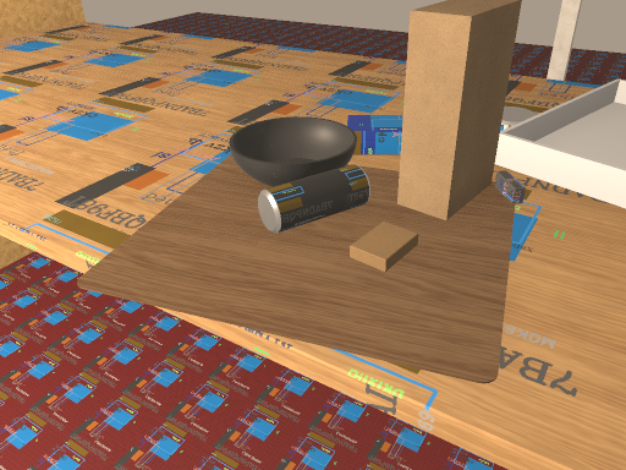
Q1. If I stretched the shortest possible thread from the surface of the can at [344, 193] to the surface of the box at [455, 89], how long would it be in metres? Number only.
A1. 0.04

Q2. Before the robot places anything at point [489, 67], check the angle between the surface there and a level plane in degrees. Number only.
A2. 90

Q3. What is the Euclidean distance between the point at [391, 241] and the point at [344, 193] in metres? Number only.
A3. 0.09

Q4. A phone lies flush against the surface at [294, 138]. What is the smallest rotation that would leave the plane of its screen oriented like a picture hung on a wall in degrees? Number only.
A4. 37

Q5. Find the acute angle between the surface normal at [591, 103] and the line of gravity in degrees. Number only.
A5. 90

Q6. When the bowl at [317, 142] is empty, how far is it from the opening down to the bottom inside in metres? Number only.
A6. 0.05

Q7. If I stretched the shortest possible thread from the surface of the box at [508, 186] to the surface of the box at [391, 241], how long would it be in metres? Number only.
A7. 0.16

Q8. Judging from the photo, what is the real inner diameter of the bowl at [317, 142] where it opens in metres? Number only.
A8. 0.17

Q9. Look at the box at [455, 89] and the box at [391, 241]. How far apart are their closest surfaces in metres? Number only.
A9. 0.07

